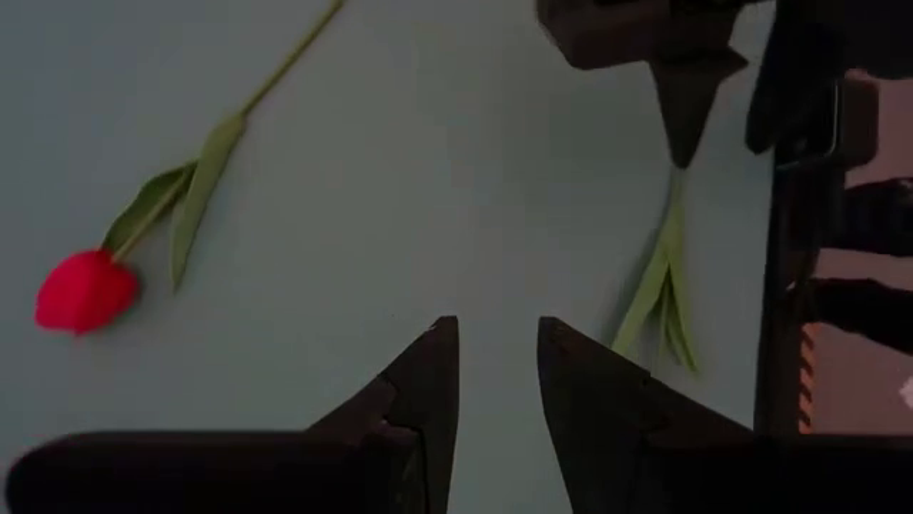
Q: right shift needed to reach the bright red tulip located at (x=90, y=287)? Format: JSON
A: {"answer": false}
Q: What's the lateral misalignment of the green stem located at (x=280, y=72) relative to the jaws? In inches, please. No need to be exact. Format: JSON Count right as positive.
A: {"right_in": -5}
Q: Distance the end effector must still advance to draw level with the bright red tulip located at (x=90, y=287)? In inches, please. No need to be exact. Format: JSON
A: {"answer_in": 5}
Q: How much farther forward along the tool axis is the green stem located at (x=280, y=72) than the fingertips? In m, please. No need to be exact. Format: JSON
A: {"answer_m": 0.20}
